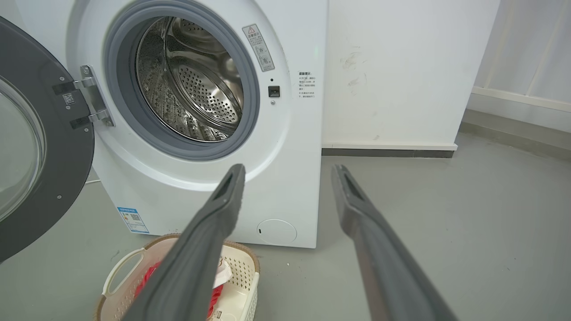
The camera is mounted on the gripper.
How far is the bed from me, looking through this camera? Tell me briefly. There isn't a bed in this view.
Locate the dark baseboard and estimate the distance from the camera (mm). (387,151), 1081 millimetres
